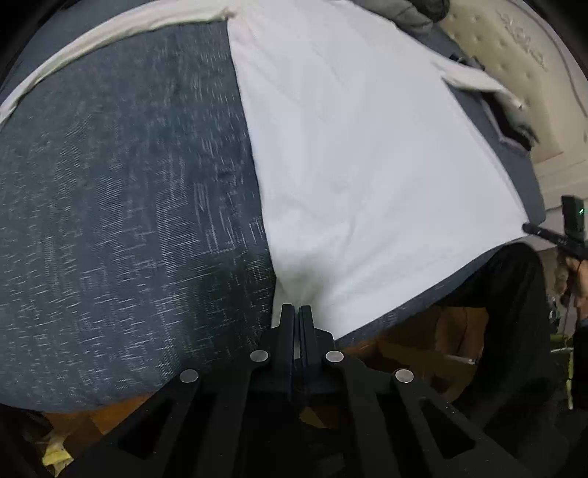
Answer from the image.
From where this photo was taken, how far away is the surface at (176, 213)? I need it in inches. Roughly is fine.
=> Approximately 5 in
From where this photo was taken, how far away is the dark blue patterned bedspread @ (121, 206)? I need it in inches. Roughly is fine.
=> Approximately 5 in
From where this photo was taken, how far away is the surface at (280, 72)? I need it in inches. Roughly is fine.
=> Approximately 7 in
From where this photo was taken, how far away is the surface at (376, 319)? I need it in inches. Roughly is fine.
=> Approximately 6 in
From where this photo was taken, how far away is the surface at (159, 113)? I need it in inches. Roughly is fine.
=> Approximately 6 in
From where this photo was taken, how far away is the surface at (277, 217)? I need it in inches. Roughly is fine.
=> Approximately 6 in
